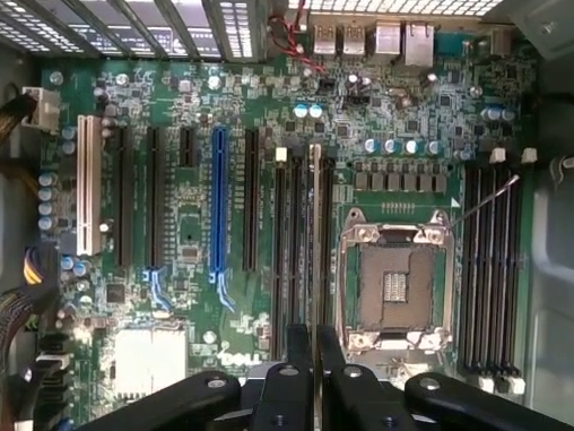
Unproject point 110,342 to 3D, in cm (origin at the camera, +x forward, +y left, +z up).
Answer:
(28.9, 11.6, -8.3)

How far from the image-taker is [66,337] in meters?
0.285

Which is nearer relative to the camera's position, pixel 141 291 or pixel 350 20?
pixel 350 20

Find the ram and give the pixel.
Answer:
(314,230)

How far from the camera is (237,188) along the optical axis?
0.286 meters

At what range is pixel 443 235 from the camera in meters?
0.292

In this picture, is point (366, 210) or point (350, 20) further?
point (366, 210)

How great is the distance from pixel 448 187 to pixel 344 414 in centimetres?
22.7

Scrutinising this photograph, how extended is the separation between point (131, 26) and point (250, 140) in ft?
0.301

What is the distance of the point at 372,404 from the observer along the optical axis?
0.302 feet

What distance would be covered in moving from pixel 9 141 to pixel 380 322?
0.845 feet

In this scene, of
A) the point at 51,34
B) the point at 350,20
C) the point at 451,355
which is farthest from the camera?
the point at 451,355

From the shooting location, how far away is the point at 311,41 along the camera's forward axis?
0.897 ft

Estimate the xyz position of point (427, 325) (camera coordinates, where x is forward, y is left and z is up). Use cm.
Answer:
(29.7, -9.3, -7.2)

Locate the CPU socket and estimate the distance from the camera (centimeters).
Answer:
[392,287], 29.5 centimeters

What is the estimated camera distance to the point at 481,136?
29.2 cm

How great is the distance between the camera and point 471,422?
91mm

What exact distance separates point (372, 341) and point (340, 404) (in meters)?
0.204

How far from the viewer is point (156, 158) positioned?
27.4 centimetres
